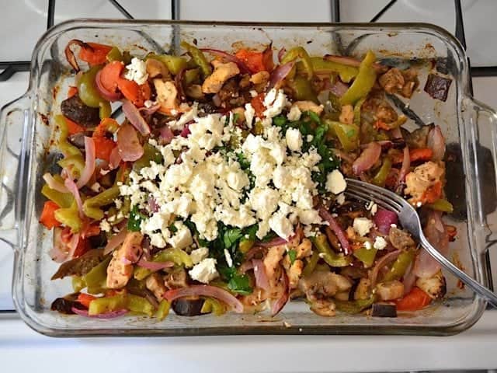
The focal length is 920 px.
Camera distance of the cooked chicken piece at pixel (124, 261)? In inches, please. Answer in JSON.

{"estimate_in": 28.1}

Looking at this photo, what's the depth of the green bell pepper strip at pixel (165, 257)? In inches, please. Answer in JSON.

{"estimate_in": 28.3}

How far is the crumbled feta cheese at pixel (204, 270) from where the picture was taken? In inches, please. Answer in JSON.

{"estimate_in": 27.8}

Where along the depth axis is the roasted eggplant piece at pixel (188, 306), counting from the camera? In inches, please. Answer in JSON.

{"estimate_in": 28.4}

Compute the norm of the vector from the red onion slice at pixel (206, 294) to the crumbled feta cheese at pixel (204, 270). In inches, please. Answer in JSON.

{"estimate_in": 1.0}

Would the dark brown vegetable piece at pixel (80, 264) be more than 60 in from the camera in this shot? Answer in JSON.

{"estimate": false}

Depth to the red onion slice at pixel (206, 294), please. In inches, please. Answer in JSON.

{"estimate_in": 28.4}

